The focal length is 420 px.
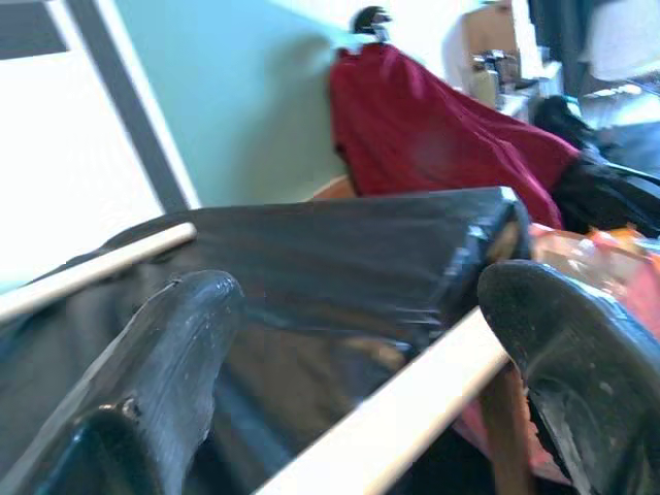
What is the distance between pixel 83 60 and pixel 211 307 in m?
0.935

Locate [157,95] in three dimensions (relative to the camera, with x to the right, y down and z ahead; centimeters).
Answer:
(-37.1, -30.8, 89.1)

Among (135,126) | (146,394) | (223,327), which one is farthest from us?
(135,126)

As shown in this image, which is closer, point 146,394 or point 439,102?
point 146,394

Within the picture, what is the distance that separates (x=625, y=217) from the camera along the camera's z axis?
0.969 meters

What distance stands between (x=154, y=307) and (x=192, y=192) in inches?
36.25

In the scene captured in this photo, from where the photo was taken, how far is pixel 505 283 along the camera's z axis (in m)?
0.090

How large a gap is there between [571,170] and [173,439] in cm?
117.2

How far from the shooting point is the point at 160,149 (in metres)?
0.901

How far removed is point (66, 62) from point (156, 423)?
947 mm

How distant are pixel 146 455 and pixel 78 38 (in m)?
0.970

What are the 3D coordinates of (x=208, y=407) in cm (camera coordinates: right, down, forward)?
(-2.4, 3.4, 8.2)

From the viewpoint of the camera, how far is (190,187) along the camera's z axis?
37.09 inches

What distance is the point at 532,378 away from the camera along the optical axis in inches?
3.23

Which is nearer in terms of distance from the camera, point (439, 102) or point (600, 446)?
point (600, 446)

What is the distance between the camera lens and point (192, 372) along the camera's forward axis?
0.073 m

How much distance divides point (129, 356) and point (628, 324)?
0.079m

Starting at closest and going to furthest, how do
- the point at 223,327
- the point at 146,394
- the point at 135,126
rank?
the point at 146,394, the point at 223,327, the point at 135,126

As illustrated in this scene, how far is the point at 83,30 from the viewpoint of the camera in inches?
31.78

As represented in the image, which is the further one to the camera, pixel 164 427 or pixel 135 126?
pixel 135 126

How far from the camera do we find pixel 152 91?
0.885m

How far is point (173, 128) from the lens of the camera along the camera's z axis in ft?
3.000

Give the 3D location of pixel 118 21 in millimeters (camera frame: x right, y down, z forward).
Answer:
(-430, -442, 841)
